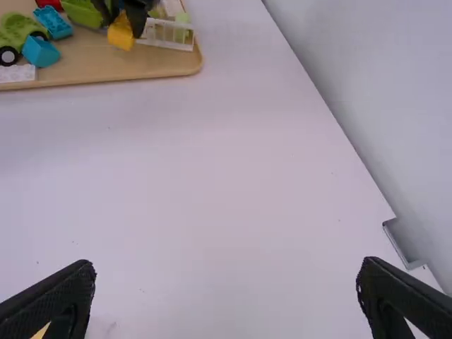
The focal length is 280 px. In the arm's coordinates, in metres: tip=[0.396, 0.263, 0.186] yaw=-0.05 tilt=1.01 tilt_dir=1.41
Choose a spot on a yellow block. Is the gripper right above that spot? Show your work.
Yellow block: at (120, 35)
Spot straight below the gripper: (192, 317)
Gap right in the picture ≈ -0.125 m
Gap up in the picture ≈ 0.339 m
Picture right, in the arm's axes = (cos(yaw), sin(yaw)) = (cos(-0.05), sin(-0.05)) = (0.999, -0.050)
Picture up, in the arm's axes = (-sin(yaw), cos(yaw)) = (0.050, 0.999)
Move = gap right · picture right + gap up · picture up = -0.125 · (0.999, -0.050) + 0.339 · (0.050, 0.999) = (-0.108, 0.345) m
Goal = tip + move = (0.396, 0.263) + (-0.108, 0.345) = (0.288, 0.608) m
Distance to move = √((-0.108)² + 0.345²) = 0.362 m
Lined up (within 0.02 m)? 0.362 ≥ 0.02, so no
